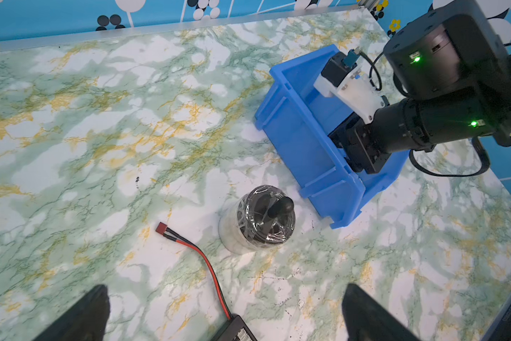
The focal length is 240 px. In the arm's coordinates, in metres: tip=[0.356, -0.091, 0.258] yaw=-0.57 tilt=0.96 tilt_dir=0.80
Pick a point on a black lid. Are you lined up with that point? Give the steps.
Black lid: pixel (260, 219)
Spot straight below the gripper: (168, 292)
Gap right in the picture ~ 0.083 m
Gap up in the picture ~ 0.065 m
Picture right, in the arm's axes = (cos(yaw), sin(yaw)) = (cos(-0.57), sin(-0.57)) = (0.842, -0.540)
Picture up, in the arm's axes = (-sin(yaw), cos(yaw)) = (0.540, 0.842)
Move = gap right * picture right + gap up * picture up = 0.083 * (0.842, -0.540) + 0.065 * (0.540, 0.842) = (0.105, 0.010) m
Goal = tip + move = (0.356, -0.091) + (0.105, 0.010) = (0.461, -0.081) m
Length of the move = sqrt(0.105**2 + 0.010**2) = 0.105 m
Lined up (within 0.02 m)? 0.105 >= 0.02, so no
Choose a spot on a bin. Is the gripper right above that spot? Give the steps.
Bin: pixel (305, 137)
Spot straight below the gripper: (168, 292)
Gap right in the picture ~ 0.179 m
Gap up in the picture ~ 0.193 m
Picture right, in the arm's axes = (cos(yaw), sin(yaw)) = (cos(-0.57), sin(-0.57)) = (0.842, -0.540)
Picture up, in the arm's axes = (-sin(yaw), cos(yaw)) = (0.540, 0.842)
Move = gap right * picture right + gap up * picture up = 0.179 * (0.842, -0.540) + 0.193 * (0.540, 0.842) = (0.255, 0.066) m
Goal = tip + move = (0.356, -0.091) + (0.255, 0.066) = (0.611, -0.025) m
Length of the move = sqrt(0.255**2 + 0.066**2) = 0.263 m
Lined up (within 0.02 m)? 0.263 >= 0.02, so no
